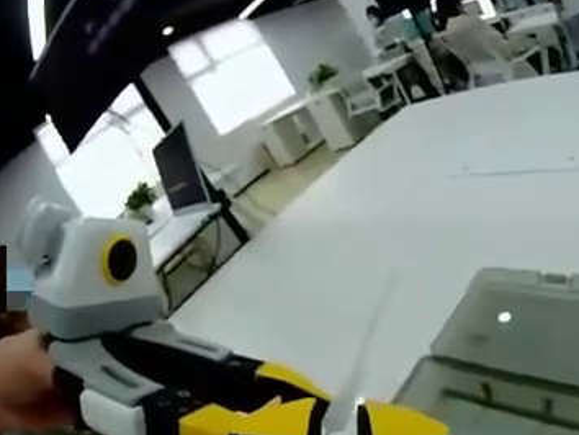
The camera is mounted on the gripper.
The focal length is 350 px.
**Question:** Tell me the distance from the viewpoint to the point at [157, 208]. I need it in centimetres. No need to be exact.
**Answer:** 306cm

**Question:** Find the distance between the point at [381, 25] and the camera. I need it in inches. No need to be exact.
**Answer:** 144in

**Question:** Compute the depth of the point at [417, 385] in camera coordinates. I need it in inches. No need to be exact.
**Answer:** 9in

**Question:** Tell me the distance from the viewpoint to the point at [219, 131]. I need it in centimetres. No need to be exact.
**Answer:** 498cm

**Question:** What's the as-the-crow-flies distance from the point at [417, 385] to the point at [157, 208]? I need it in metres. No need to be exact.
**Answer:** 3.13m

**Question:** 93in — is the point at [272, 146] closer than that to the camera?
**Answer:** no

